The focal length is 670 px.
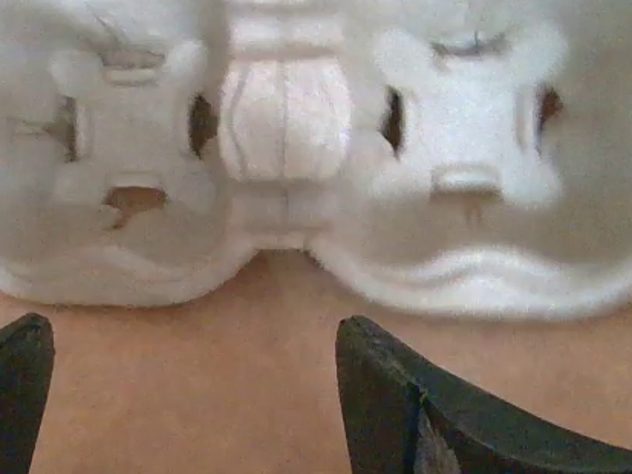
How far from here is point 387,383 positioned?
10.9 cm

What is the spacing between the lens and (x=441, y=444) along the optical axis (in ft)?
0.28

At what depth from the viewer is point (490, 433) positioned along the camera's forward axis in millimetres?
83

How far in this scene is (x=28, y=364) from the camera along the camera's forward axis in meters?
0.13

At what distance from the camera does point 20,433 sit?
12.0 cm

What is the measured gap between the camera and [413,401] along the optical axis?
9.7 cm
